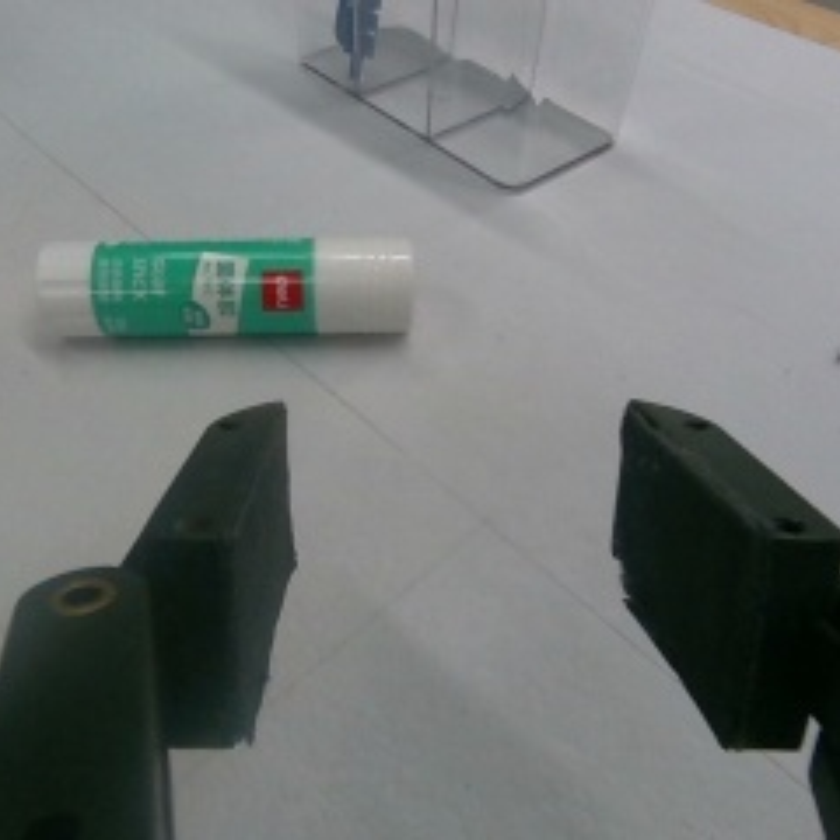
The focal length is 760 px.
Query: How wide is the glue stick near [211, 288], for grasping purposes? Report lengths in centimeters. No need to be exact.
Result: Maybe 2 centimeters.
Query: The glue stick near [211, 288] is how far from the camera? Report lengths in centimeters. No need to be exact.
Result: It's about 19 centimeters away.
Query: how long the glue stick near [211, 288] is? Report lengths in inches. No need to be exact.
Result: It comes to about 4 inches.
